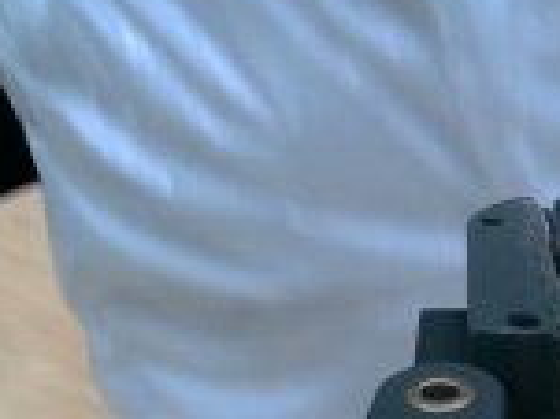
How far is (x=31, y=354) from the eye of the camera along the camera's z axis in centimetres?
45.2

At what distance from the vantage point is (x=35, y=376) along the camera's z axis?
1.423ft

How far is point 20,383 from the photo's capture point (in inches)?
16.97

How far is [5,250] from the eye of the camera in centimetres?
55.9
